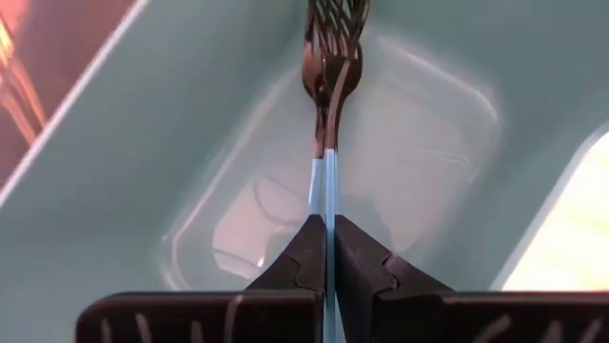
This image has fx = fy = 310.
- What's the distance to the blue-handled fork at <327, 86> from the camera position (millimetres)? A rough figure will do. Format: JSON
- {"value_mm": 135}
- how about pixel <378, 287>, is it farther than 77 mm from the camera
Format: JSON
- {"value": false}
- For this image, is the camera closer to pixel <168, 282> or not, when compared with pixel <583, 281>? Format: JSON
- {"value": false}
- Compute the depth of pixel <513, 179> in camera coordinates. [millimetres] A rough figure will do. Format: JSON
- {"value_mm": 137}
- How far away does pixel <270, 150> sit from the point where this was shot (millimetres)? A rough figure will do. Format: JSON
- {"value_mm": 169}
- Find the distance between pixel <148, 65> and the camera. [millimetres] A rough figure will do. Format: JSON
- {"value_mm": 117}
